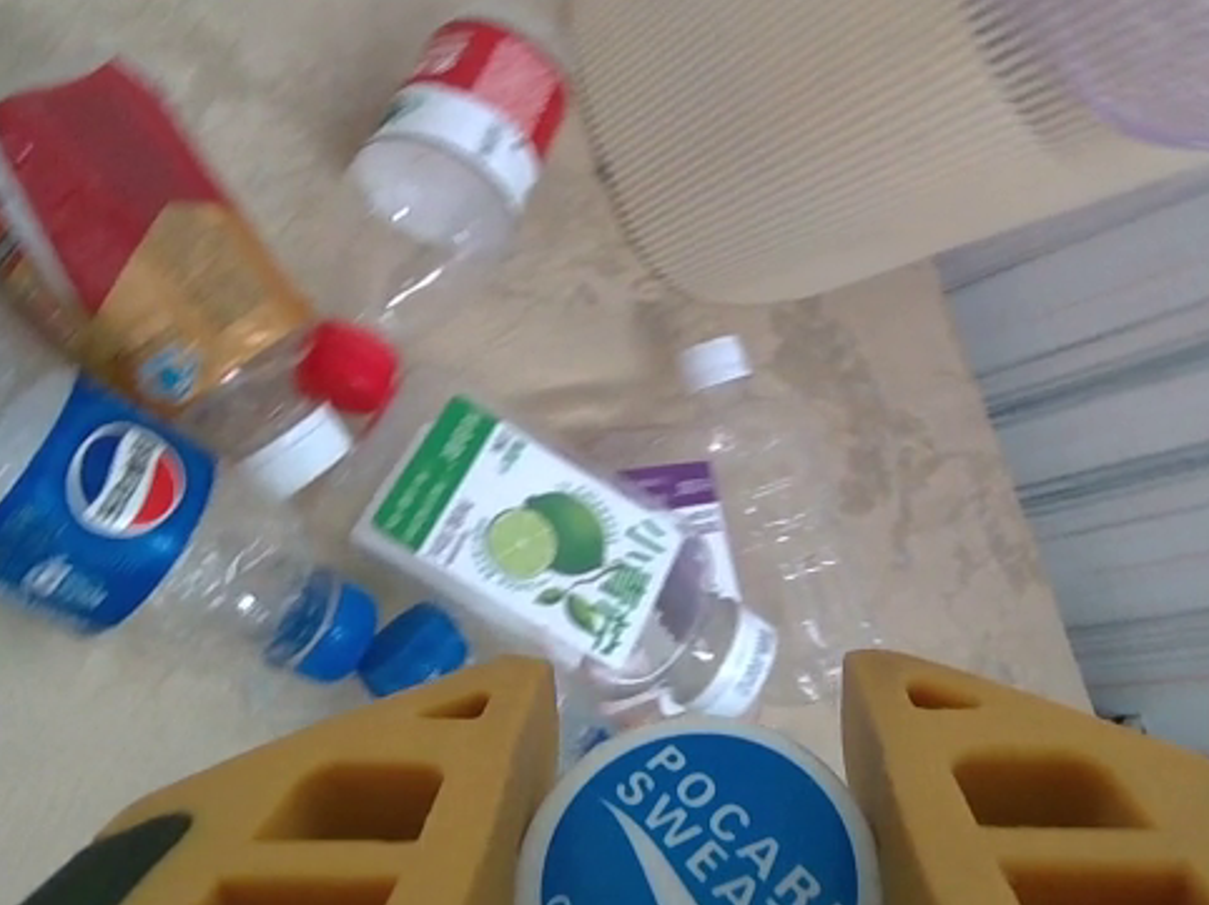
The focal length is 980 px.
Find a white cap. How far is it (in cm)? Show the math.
Location: (713, 362)
Edge pixels: (680, 372), (745, 353)
Size in pixels = sqrt((745 - 680)^2 + (372 - 353)^2) = 68 px
Physical size: about 3.1 cm
Depth = focal length * physical size / size in pixels = 980 * 3.1 / 68 = 44.7 cm
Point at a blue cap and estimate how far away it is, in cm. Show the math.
Location: (420, 645)
Edge pixels: (359, 675), (456, 627)
Size in pixels = sqrt((456 - 359)^2 + (675 - 627)^2) = 108 px
Physical size: about 3.1 cm
Depth = focal length * physical size / size in pixels = 980 * 3.1 / 108 = 28.1 cm
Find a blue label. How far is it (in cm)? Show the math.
Location: (101, 512)
Edge pixels: (22, 474), (160, 578)
Size in pixels = sqrt((160 - 22)^2 + (578 - 474)^2) = 173 px
Physical size: about 4.0 cm
Depth = focal length * physical size / size in pixels = 980 * 4.0 / 173 = 22.7 cm
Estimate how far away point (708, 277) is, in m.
0.494
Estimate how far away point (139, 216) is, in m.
0.259
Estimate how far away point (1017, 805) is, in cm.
6.3
